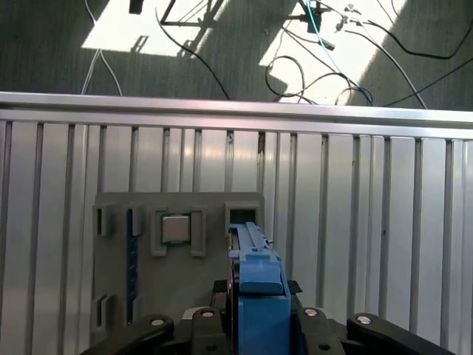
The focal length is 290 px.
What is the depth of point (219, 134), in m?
0.368
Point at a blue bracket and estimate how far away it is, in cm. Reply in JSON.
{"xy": [264, 295], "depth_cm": 12.0}
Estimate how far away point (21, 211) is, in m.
0.364
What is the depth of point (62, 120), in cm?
36.6
